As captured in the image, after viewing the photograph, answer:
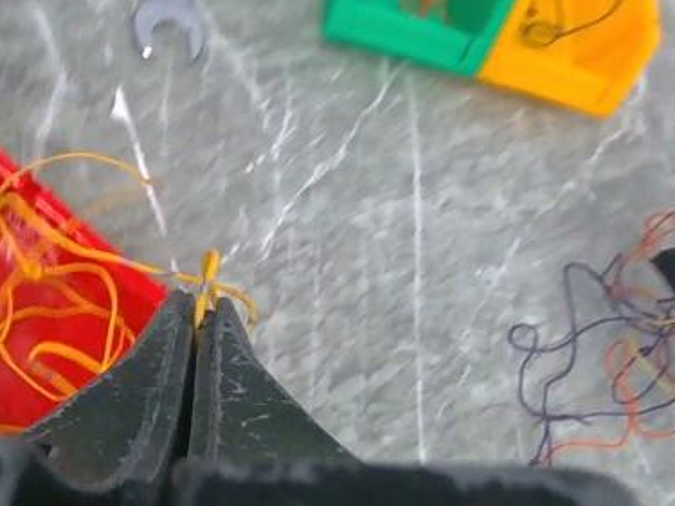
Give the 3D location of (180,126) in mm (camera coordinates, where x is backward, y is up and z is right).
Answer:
(-492, 81, -102)

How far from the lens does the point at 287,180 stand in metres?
0.516

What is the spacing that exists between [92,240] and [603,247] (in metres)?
0.407

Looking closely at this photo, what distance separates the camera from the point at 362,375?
1.664 ft

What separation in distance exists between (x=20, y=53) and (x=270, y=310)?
8.81 inches

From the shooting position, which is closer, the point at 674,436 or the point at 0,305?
the point at 0,305

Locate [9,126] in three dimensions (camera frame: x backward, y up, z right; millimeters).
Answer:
(-443, 75, -196)

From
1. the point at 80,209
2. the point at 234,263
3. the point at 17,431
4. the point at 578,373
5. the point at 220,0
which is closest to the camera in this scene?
the point at 17,431

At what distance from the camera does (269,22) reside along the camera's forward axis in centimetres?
54.0

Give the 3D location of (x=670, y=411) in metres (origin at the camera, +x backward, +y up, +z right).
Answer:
(-0.611, -0.116, 0.242)

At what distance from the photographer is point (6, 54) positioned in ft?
1.481

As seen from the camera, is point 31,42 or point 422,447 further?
point 422,447

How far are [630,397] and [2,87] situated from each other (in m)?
0.485

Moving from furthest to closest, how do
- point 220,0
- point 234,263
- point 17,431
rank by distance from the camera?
1. point 220,0
2. point 234,263
3. point 17,431

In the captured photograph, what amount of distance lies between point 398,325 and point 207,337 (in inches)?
16.39

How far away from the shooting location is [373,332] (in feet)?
1.700

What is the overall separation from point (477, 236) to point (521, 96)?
12.8cm

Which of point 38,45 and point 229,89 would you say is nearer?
point 38,45

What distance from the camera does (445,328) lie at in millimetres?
543

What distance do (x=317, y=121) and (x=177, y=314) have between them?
0.424 m

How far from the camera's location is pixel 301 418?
89mm

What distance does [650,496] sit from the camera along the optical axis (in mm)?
583

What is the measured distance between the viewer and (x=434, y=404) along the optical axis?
52.5 cm
